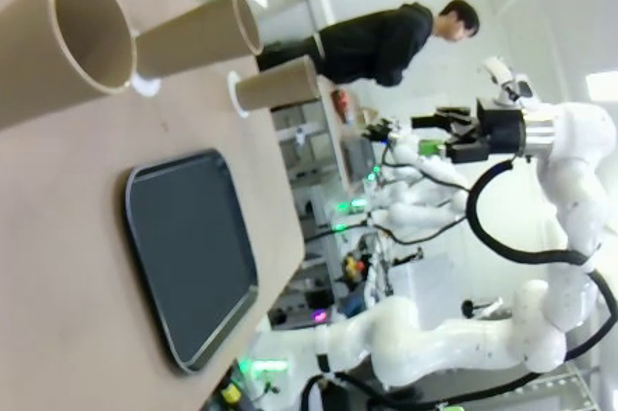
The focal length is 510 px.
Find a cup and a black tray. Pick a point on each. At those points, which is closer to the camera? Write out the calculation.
Cup: pixel (56, 52), depth ≈ 24.3 cm
Black tray: pixel (193, 251), depth ≈ 69.3 cm
Comparison: 24.3 < 69.3
Closer: cup
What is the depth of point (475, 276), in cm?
465.0
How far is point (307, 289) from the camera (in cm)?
294.8
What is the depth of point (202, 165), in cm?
77.3
